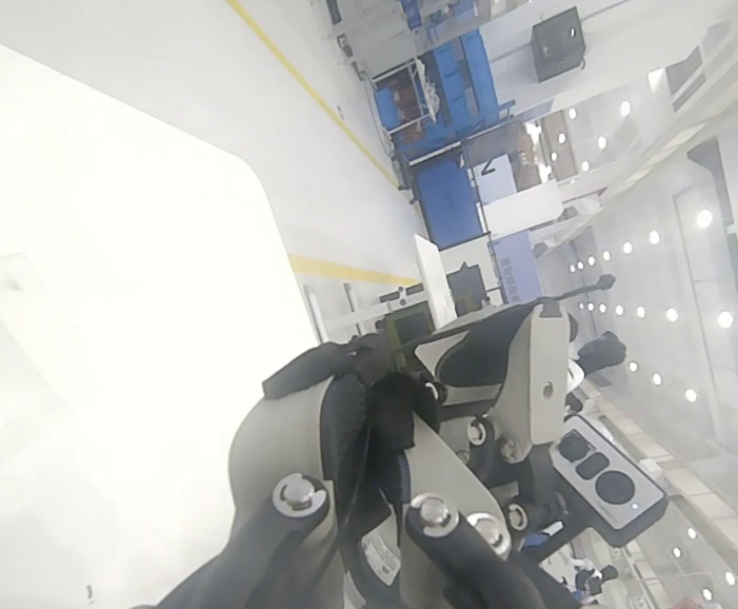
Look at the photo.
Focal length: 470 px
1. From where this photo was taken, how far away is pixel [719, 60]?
~5122 mm.
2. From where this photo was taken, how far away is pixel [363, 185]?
~4516 mm.
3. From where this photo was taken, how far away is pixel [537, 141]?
~6504 mm.
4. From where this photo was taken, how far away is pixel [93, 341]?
~365 mm.
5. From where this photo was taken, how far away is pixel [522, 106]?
~5523 mm.
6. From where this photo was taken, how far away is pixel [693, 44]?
~5033 mm.
